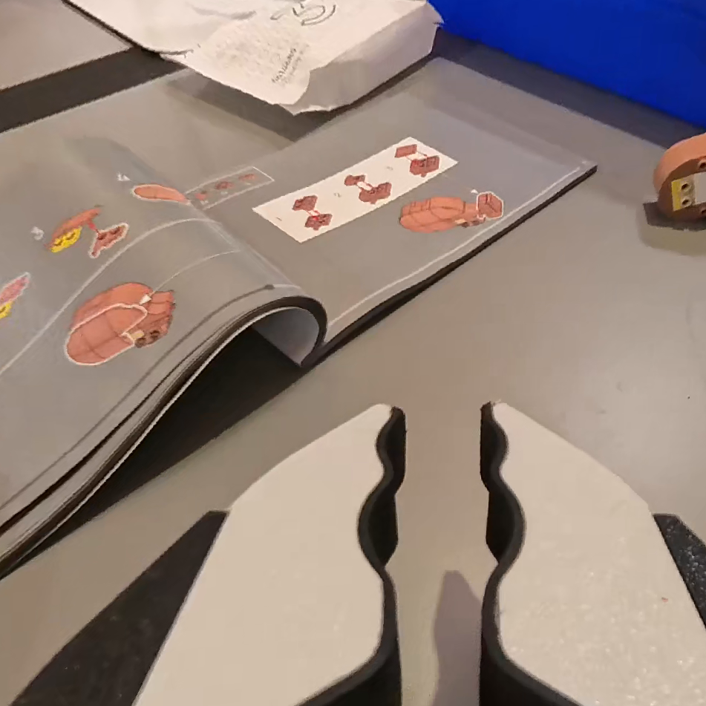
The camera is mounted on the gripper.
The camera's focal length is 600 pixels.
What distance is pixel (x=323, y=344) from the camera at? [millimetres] 240
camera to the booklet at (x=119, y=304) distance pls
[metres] 0.224
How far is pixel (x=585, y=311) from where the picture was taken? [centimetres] 24.8
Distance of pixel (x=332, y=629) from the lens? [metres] 0.070
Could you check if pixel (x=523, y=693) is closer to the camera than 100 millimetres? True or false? True
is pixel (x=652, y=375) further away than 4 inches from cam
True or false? True
